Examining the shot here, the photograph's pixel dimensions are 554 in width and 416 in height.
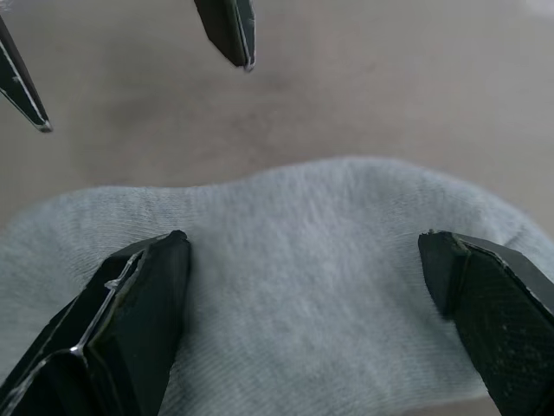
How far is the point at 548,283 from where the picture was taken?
0.211 ft

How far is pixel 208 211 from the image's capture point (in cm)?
10.7

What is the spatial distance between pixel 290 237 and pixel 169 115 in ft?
0.30

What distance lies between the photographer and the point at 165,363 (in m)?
0.07

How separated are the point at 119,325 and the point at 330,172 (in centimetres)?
7.7

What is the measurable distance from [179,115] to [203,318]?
10.1 centimetres

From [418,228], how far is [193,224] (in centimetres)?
6.9

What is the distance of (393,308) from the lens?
9.1cm

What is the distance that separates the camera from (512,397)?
0.07 metres

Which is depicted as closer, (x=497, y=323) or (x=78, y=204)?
(x=497, y=323)

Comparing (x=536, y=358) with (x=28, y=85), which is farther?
(x=28, y=85)

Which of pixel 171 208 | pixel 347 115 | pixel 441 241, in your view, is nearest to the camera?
pixel 441 241

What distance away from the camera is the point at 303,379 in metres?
0.08

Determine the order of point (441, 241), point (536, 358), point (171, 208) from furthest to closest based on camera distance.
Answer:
point (171, 208) → point (441, 241) → point (536, 358)

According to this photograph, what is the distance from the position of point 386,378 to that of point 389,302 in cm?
1.9

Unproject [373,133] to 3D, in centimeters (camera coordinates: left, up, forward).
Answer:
(-4.4, 3.3, 15.3)

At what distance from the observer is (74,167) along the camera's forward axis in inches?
4.96

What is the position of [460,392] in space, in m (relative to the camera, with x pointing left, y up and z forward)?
(-0.045, -0.045, 0.081)

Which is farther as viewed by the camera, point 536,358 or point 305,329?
point 305,329

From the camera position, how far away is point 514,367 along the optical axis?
0.07m

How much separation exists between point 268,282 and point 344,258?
2.3 centimetres

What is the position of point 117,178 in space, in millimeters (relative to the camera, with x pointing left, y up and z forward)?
(59, 10, 125)

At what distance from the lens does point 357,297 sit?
0.303 feet
